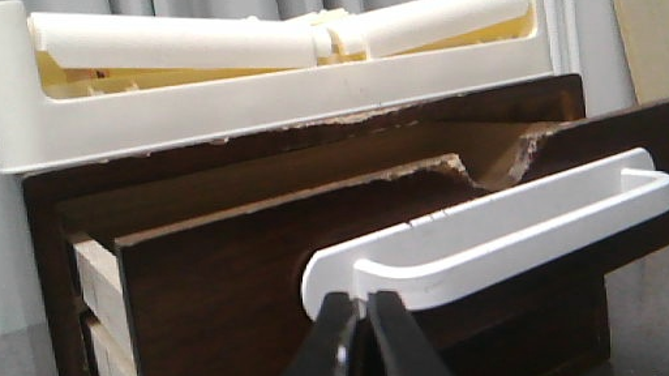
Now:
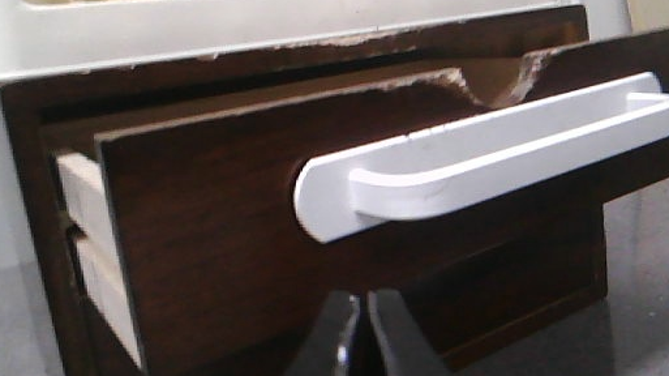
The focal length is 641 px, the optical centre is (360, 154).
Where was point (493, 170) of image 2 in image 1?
[492, 259]
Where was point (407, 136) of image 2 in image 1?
[409, 223]
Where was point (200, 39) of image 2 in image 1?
[212, 124]
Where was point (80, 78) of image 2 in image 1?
[98, 168]
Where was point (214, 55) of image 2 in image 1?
[225, 138]
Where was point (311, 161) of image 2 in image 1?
[317, 253]
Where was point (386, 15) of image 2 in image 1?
[388, 92]
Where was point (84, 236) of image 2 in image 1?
[98, 323]
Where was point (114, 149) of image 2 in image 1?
[132, 253]
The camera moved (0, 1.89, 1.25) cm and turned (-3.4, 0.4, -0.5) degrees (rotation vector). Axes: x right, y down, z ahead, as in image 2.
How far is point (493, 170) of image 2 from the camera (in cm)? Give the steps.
In image 1: (492, 259)
Lens distortion: small
With the camera's turn undone = (492, 259) rotated by (3.4, -0.4, 0.5) degrees = (486, 221)
Disparity in y = 221 - 170 = 51 px
Pixels from centre = 221 - 154 = 67 px
Depth = (focal length * move down - pixels from centre * move ahead) / disparity = (641 * 1.89 - 67 * 1.25) / 51 = (1211.49 - 83.75) / 51 = 1127.74 / 51 = 22.1 cm
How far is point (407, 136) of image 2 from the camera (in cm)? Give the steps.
In image 1: (409, 223)
Lens distortion: small
With the camera's turn undone = (409, 223) rotated by (3.4, -0.4, 0.5) degrees = (404, 185)
Disparity in y = 185 - 136 = 49 px
Pixels from centre = 185 - 154 = 31 px
Depth = (focal length * move down - pixels from centre * move ahead) / disparity = (641 * 1.89 - 31 * 1.25) / 49 = (1211.49 - 38.75) / 49 = 1172.74 / 49 = 23.9 cm
